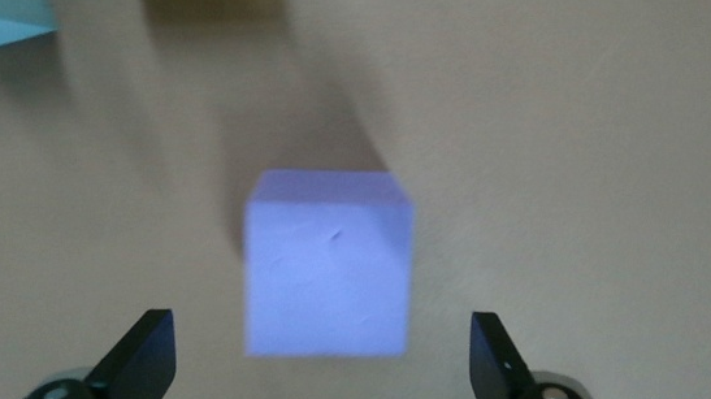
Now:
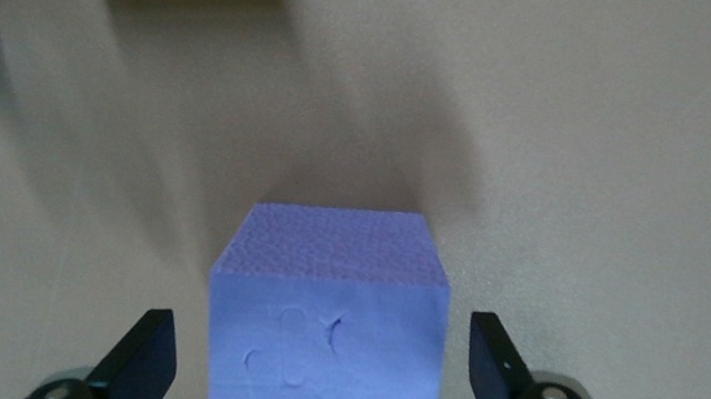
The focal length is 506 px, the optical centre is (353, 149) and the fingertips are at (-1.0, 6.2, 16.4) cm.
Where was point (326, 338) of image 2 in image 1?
[329, 248]
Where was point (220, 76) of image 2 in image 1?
[235, 74]
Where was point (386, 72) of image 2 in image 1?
[359, 67]
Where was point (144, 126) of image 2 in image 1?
[176, 115]
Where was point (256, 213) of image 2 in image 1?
[268, 174]
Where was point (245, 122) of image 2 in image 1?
[253, 109]
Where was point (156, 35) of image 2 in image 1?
[185, 43]
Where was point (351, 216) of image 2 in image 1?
[339, 174]
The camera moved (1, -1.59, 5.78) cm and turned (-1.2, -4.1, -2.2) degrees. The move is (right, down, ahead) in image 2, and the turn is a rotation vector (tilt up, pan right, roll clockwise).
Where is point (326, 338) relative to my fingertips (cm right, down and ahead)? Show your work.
Match in image 1: (329, 248)
Lens distortion: small
With the camera's turn undone = (329, 248) rotated by (1.2, 4.1, 2.2) degrees = (362, 237)
Disparity in y = 237 - 338 = -101 px
Pixels from centre = 237 - 149 = 88 px
Depth = (focal length × move down - pixels from centre × move ahead) / disparity = (506 × (-1.59) - 88 × 5.78) / (-101) = (-804.54 - 508.64) / (-101) = -1313.18 / (-101) = 13.0 cm
Right of the camera = (x - centre x) × depth / focal length = (326 - 353) × 13.0 / 506 = -0.7 cm
Down from the camera = (y - centre y) × depth / focal length = (338 - 149) × 13.0 / 506 = 4.9 cm
Offset = (right, down, depth) - fingertips = (-0.7, 4.9, 13.0) - (-1.0, 6.2, 16.4) = (0.3, -1.3, -3.4) cm
Between the fingers? maybe
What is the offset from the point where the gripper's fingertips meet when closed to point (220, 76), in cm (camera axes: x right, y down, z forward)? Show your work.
Match in image 1: (235, 74)
Lens distortion: small
With the camera's turn undone = (235, 74) rotated by (1.2, 4.1, 2.2) degrees = (275, 60)
Disparity in x = 275 - 220 = 55 px
Pixels from centre = 275 - 353 = -78 px
Depth = (focal length × move right - pixels from centre × move ahead) / disparity = (506 × 1 - (-78) × 5.78) / 55 = (506 - (-450.84)) / 55 = 956.84 / 55 = 17.4 cm
Right of the camera = (x - centre x) × depth / focal length = (220 - 353) × 17.4 / 506 = -4.6 cm
Down from the camera = (y - centre y) × depth / focal length = (76 - 149) × 17.4 / 506 = -2.5 cm
Offset = (right, down, depth) - fingertips = (-4.6, -2.5, 17.4) - (-1.0, 6.2, 16.4) = (-3.6, -8.7, 1.0) cm
Between the fingers? no
